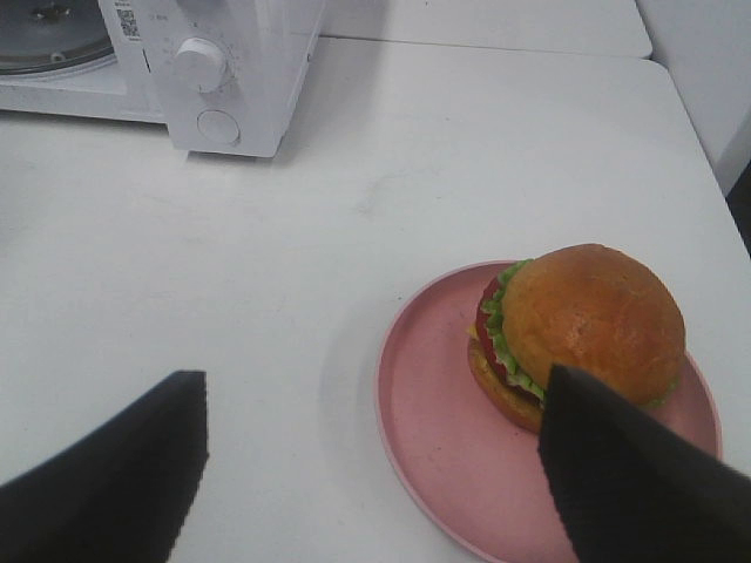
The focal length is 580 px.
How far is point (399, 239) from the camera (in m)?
0.484
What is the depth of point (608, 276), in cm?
31.3
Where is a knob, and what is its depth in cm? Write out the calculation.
Pixel: (200, 65)
Edge pixels: (189, 87), (212, 42)
Apparent size = √((212 − 189)² + (87 − 42)²) = 51 px
Actual size ≈ 3.8 cm
Depth = focal length × actual size ÷ apparent size = 580 × 3.8 ÷ 51 = 43.2 cm
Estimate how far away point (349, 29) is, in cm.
71.1
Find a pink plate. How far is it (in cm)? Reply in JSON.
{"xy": [467, 466], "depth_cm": 35.4}
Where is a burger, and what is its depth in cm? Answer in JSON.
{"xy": [584, 307], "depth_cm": 30.6}
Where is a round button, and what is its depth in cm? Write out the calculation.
Pixel: (217, 126)
Edge pixels: (198, 127), (238, 127)
Apparent size = 238 − 198 = 40 px
Actual size ≈ 3.5 cm
Depth = focal length × actual size ÷ apparent size = 580 × 3.5 ÷ 40 = 50.8 cm
